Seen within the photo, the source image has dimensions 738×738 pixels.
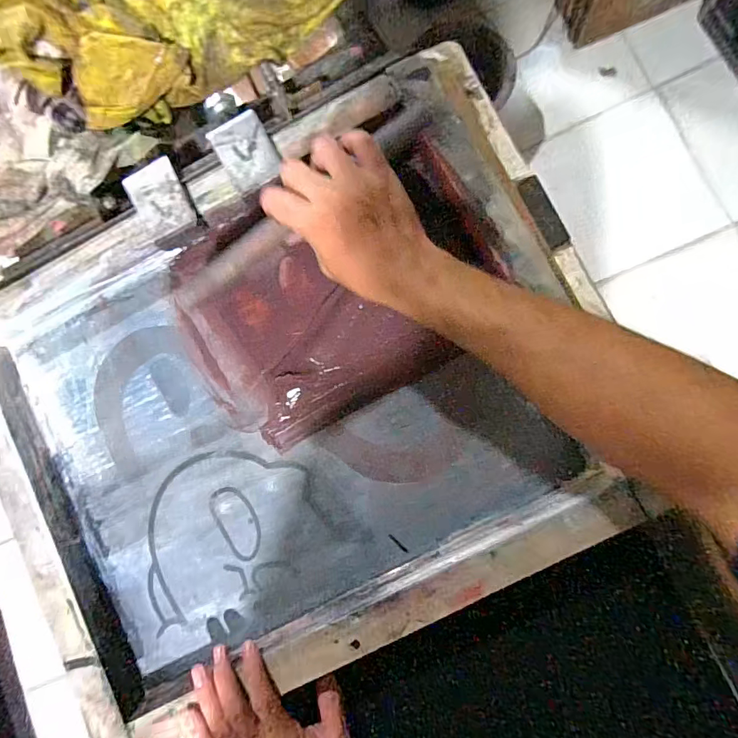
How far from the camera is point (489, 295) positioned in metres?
0.321

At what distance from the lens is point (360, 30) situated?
3.816 feet

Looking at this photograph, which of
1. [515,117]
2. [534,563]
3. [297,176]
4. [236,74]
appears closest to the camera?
[297,176]

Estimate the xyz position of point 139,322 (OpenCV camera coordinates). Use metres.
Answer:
(-0.257, -0.051, 0.473)

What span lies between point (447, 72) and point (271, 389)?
0.384 m

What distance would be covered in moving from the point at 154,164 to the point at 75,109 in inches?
4.44

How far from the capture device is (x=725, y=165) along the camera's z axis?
1.182 m

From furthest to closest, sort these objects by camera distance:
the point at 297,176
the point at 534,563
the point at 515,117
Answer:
the point at 515,117
the point at 534,563
the point at 297,176

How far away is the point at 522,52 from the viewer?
1.193 m

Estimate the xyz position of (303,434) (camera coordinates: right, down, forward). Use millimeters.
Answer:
(-72, 67, 460)

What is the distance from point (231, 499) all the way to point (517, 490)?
0.930 ft

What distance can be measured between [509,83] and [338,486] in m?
1.062

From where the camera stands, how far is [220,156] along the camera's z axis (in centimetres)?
43.3

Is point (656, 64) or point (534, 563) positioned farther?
point (656, 64)

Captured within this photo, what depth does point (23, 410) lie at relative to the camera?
459 millimetres

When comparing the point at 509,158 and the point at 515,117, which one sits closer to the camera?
the point at 509,158

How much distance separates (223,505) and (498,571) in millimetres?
269

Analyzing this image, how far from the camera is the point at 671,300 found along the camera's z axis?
1.220 metres

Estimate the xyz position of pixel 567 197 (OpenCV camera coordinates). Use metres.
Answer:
(0.494, -0.440, 1.205)

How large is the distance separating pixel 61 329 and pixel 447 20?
3.651ft

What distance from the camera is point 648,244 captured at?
1.203 metres

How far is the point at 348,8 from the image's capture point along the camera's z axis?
3.707ft

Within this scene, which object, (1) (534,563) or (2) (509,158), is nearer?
(1) (534,563)
